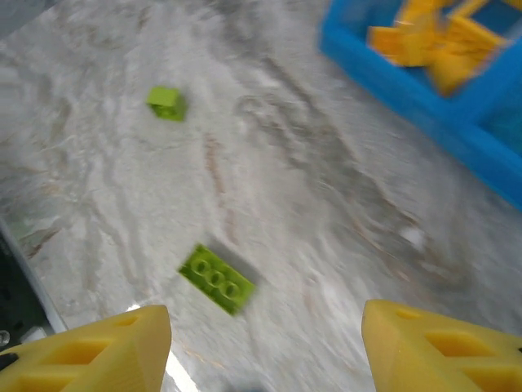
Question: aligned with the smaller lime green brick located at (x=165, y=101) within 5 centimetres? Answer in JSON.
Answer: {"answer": false}

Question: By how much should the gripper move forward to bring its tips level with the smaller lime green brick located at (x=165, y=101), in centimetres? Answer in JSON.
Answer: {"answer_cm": 26.4}

